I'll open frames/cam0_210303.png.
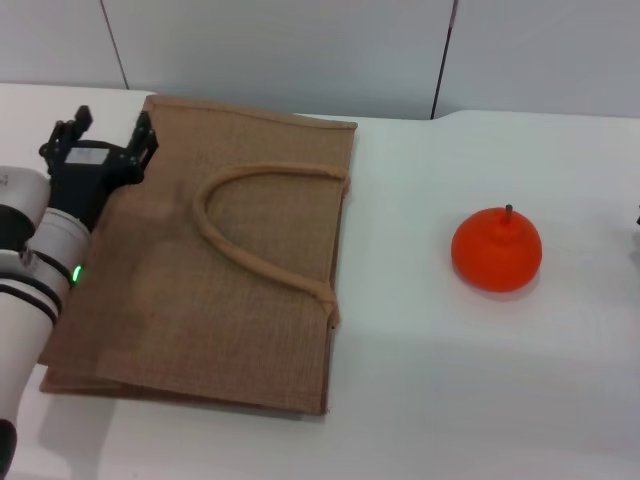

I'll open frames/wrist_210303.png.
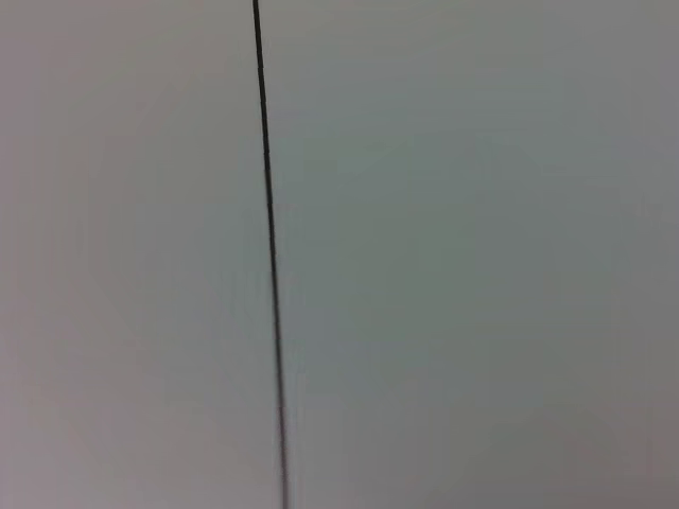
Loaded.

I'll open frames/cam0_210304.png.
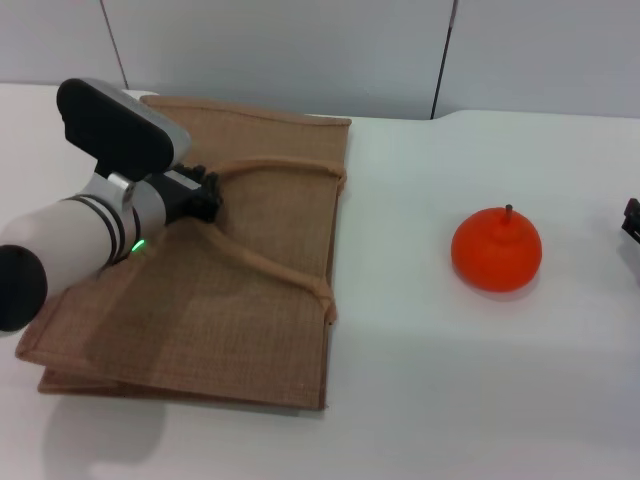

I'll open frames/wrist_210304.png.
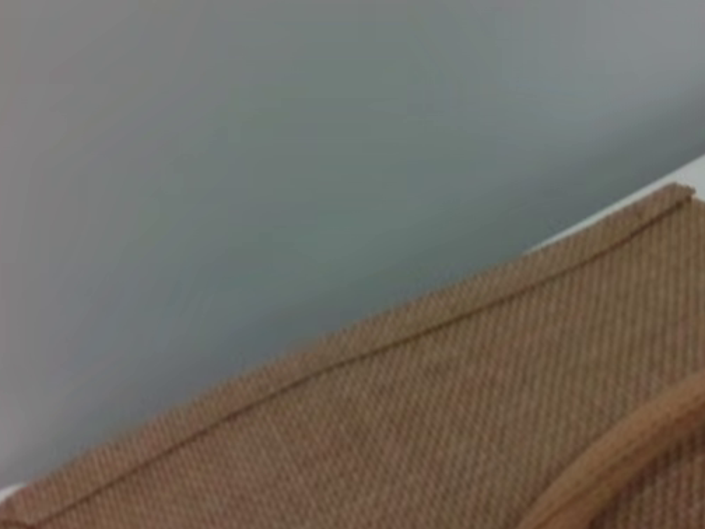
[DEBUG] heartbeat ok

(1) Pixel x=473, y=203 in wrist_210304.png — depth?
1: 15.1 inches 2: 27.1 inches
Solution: 1: 15.1 inches
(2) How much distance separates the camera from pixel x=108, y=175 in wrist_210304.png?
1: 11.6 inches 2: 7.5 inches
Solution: 1: 11.6 inches
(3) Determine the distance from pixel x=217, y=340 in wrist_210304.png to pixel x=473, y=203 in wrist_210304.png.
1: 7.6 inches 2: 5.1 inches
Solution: 2: 5.1 inches
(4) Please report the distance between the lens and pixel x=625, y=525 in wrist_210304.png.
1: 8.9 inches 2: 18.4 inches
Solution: 1: 8.9 inches
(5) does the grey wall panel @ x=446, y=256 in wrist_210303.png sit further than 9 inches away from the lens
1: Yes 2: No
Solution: 1: Yes
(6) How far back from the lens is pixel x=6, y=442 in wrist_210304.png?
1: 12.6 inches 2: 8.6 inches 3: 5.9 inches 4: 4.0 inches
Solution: 1: 12.6 inches
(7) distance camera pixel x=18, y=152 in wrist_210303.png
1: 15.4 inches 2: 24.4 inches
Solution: 1: 15.4 inches
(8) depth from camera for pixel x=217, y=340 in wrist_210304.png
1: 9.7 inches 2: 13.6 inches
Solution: 2: 13.6 inches
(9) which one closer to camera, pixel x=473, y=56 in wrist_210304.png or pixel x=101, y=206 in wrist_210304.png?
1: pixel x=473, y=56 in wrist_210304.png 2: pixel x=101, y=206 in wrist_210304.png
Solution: 2: pixel x=101, y=206 in wrist_210304.png
